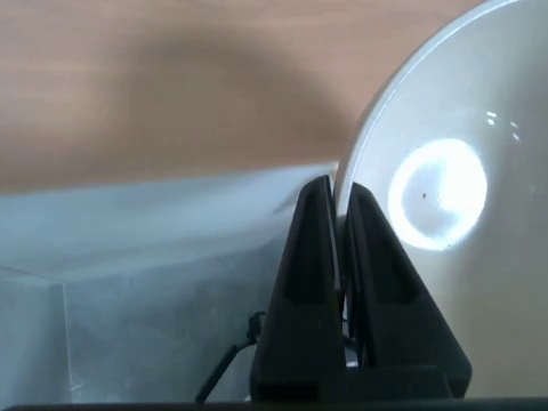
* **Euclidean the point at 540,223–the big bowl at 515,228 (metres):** 0.01
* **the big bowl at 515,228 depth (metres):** 0.17
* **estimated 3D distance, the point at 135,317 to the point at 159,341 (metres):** 0.08
